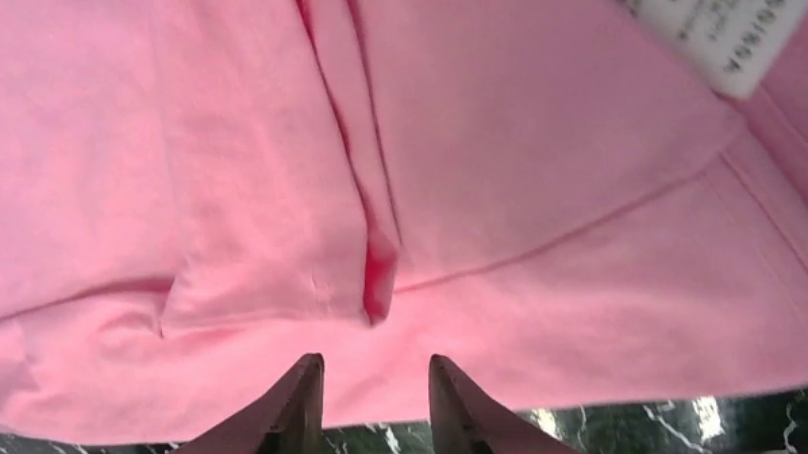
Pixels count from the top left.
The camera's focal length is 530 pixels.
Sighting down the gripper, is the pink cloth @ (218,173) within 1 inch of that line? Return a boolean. false
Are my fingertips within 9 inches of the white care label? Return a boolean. true
